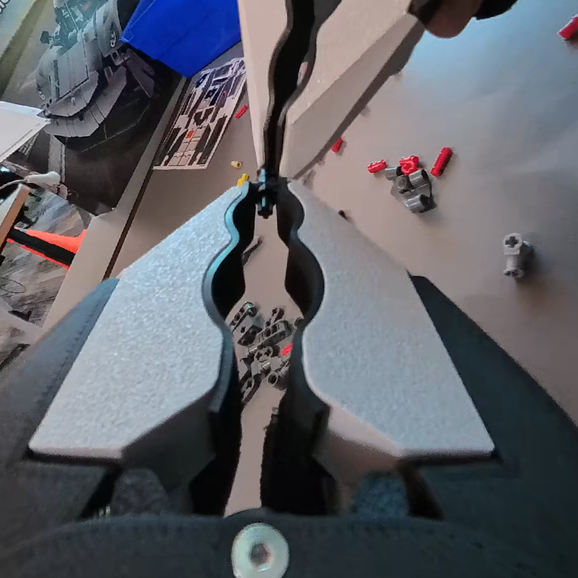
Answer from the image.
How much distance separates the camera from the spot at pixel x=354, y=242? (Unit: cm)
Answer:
10.5 cm
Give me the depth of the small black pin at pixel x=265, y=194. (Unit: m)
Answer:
0.140 m
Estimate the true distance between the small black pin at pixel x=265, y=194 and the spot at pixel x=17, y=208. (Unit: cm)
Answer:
177.8 cm
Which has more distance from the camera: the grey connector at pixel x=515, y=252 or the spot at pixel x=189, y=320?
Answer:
The grey connector at pixel x=515, y=252
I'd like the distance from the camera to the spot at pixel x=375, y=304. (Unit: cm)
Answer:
8.9 cm
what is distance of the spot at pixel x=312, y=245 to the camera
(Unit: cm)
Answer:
10.3 cm
